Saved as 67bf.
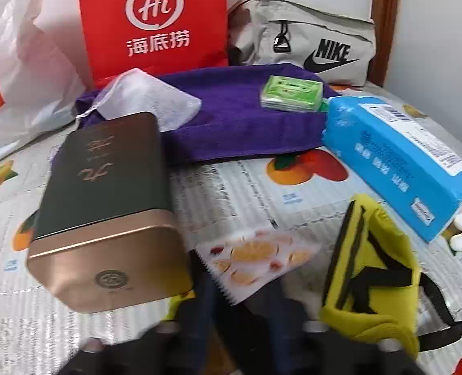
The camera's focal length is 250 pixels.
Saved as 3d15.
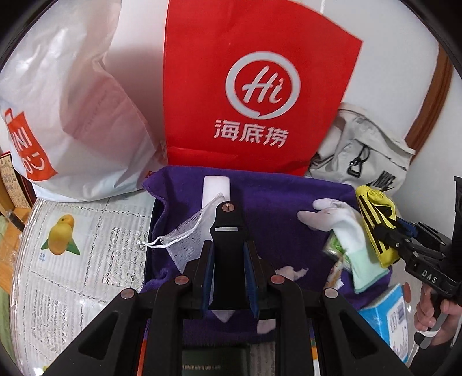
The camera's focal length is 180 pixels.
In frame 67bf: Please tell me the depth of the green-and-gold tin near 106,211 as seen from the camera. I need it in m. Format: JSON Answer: {"value_m": 0.099}
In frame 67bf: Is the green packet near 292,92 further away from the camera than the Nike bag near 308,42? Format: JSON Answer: {"value": false}
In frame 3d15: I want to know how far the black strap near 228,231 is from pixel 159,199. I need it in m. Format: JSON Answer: {"value_m": 0.098}
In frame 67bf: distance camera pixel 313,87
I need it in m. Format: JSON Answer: {"value_m": 0.299}
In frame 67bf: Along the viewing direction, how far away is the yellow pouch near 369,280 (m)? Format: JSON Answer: {"value_m": 0.110}
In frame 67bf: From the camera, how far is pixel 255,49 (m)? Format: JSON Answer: {"value_m": 0.404}
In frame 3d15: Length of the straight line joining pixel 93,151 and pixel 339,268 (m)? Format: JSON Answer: {"value_m": 0.312}
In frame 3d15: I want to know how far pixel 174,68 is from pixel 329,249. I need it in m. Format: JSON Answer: {"value_m": 0.301}
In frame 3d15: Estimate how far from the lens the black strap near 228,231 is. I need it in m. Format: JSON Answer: {"value_m": 0.127}
